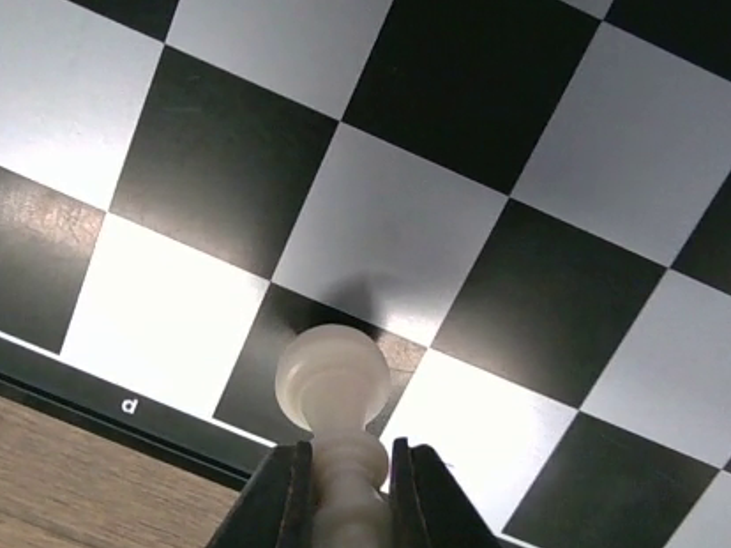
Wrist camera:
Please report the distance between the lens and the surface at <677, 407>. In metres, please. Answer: 0.133 m.
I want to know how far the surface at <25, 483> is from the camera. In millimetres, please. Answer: 163 mm.
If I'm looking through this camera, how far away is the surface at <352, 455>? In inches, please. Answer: 3.7 in.
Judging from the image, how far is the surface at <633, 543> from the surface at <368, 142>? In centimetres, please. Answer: 9.8 cm.
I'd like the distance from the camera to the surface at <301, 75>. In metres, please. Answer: 0.112 m.
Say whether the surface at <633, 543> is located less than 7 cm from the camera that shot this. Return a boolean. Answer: False
